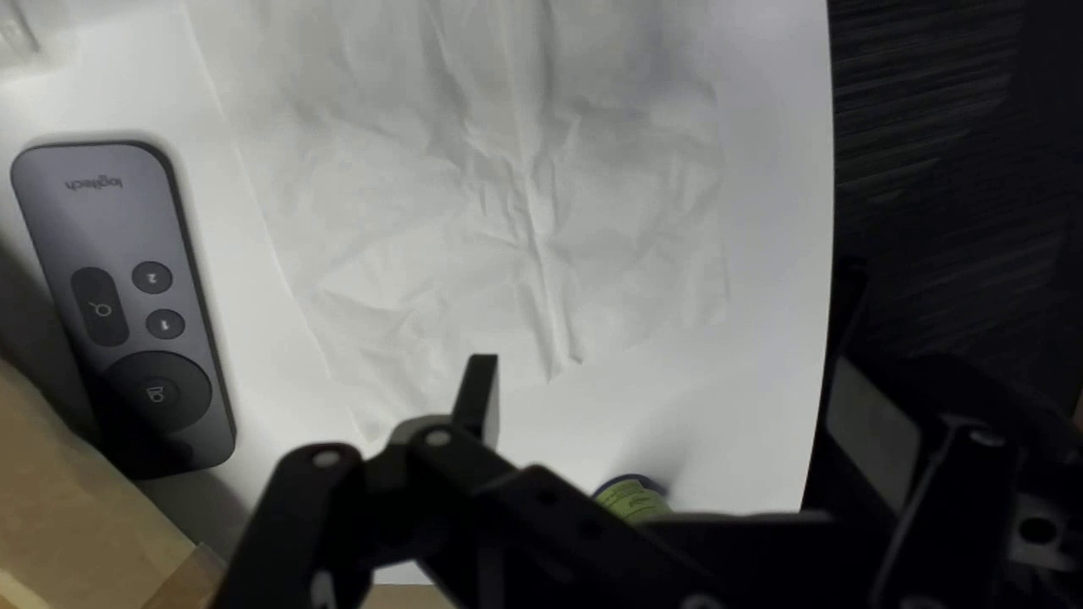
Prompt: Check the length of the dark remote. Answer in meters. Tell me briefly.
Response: The object referred to as the dark remote is roughly 0.138 m long.

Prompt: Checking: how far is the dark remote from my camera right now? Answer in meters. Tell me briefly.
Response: The z-distance from the camera to the dark remote is 0.221 m.

